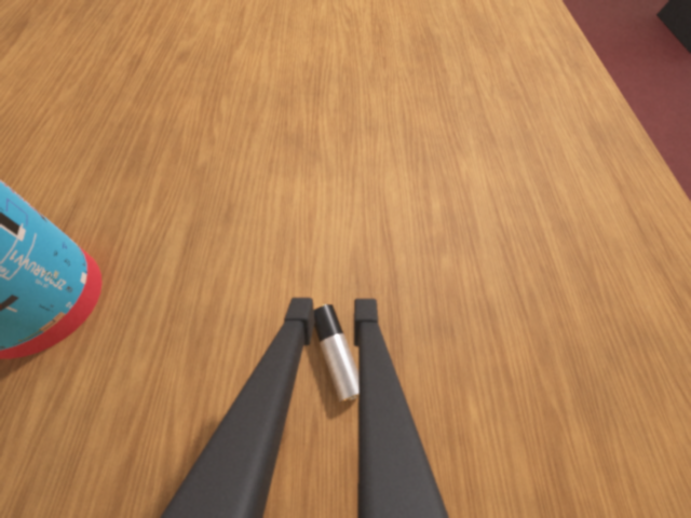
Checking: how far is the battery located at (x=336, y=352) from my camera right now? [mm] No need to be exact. Somewhere near 167 mm.
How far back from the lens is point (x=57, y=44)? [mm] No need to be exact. Maybe 265 mm.
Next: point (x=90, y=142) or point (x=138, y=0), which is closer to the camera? Going with point (x=90, y=142).
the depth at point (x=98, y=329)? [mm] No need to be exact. Point (x=98, y=329) sits about 169 mm away.
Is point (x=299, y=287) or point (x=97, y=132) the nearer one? Point (x=299, y=287), by the look of it.
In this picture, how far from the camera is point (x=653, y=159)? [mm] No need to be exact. Depth: 314 mm.
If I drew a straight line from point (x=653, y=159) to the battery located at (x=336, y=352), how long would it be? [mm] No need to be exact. It comes to 374 mm.
